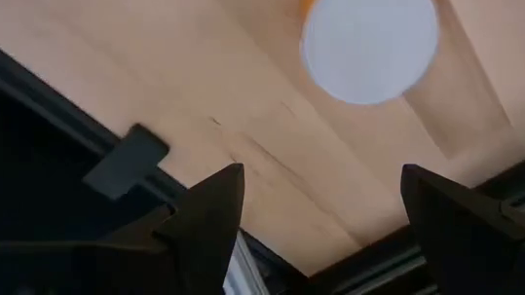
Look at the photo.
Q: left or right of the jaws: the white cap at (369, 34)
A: Right.
